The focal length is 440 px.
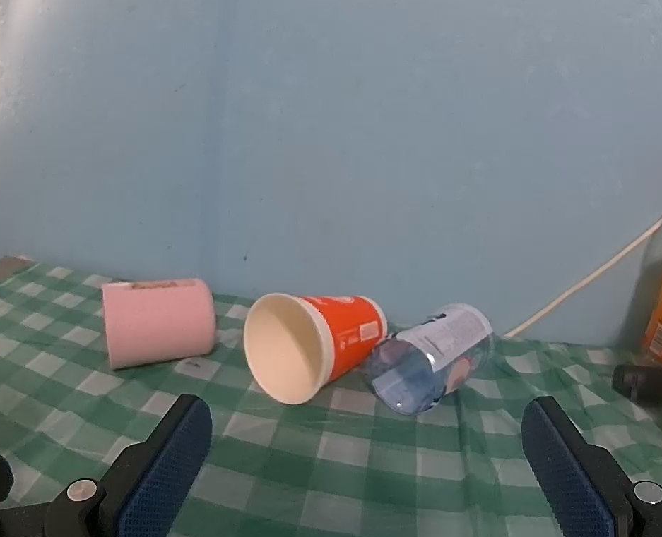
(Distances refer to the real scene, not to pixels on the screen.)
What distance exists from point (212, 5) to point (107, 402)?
15.97 inches

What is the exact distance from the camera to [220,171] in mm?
463

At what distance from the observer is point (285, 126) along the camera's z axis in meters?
0.44

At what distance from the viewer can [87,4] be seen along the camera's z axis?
416 millimetres

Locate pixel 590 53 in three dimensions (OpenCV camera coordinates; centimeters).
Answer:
(26.7, -23.3, 35.9)

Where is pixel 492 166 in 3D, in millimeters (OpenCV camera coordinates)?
(164, -107, 420)

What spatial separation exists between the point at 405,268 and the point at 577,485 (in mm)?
403

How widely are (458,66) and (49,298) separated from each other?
520 mm

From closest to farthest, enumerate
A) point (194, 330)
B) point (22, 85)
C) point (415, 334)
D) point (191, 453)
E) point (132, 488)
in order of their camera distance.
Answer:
point (132, 488)
point (191, 453)
point (415, 334)
point (194, 330)
point (22, 85)

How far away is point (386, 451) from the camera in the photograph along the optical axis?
28.7cm

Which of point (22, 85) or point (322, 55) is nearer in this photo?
point (322, 55)

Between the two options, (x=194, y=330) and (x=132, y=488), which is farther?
(x=194, y=330)

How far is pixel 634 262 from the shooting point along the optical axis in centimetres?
42.3

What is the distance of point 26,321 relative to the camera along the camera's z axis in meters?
0.39

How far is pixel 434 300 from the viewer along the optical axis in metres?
0.48

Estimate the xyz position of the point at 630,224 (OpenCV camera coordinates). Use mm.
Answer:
(339, -54, 411)

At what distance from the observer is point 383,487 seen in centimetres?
25.5

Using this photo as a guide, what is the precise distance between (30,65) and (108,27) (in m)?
0.15

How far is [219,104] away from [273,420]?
1.074ft

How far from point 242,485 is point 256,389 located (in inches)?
4.17

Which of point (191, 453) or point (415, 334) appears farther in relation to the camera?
point (415, 334)

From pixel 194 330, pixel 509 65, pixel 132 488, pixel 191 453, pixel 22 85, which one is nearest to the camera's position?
pixel 132 488

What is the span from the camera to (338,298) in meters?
0.36
